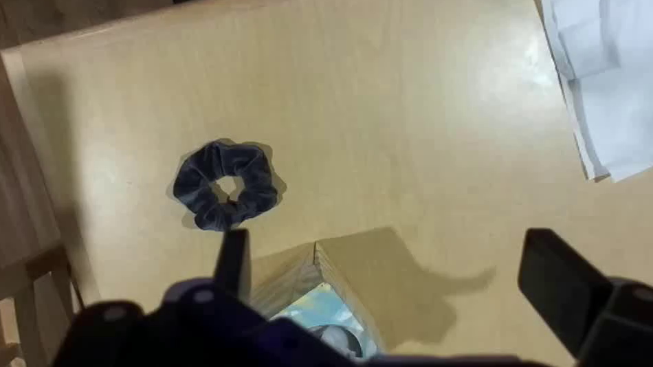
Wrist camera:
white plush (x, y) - Not in view
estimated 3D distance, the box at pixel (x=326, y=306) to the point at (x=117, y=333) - 0.330 meters
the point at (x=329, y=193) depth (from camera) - 0.535 meters
